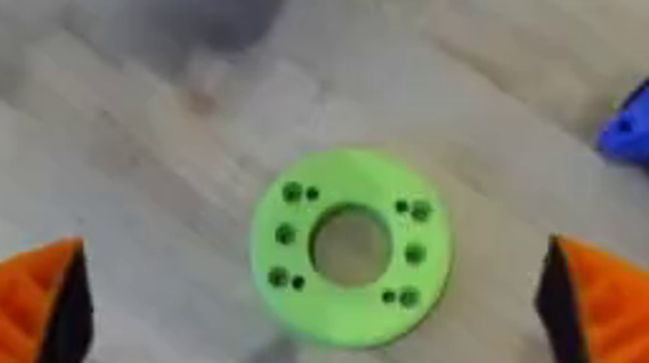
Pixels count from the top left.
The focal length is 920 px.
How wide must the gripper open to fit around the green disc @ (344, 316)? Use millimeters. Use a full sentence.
The physical width of the green disc @ (344, 316) comes out to 88 millimeters.
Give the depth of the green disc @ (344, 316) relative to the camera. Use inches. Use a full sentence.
The camera is separated from the green disc @ (344, 316) by 15.9 inches.
